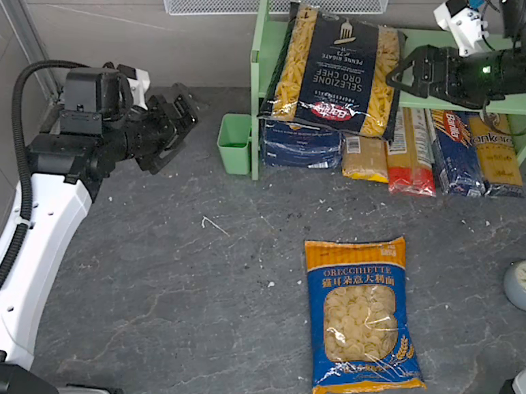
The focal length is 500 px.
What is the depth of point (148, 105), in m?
0.674
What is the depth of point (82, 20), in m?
1.120
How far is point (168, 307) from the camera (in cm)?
88.6
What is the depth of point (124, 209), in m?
1.014
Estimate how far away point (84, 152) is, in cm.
52.6
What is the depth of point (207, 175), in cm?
107.0
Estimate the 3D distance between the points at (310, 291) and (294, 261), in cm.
6.7
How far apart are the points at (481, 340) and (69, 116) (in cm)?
75.8
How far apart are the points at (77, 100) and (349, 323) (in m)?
0.567
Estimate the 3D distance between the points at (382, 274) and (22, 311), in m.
0.611
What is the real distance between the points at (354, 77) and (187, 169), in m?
0.459
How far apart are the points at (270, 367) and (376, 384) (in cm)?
17.2
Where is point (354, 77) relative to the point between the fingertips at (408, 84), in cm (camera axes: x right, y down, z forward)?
-7.0, -1.6, 5.4
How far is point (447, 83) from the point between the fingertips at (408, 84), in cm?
11.2
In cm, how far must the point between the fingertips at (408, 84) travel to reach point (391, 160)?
21.7
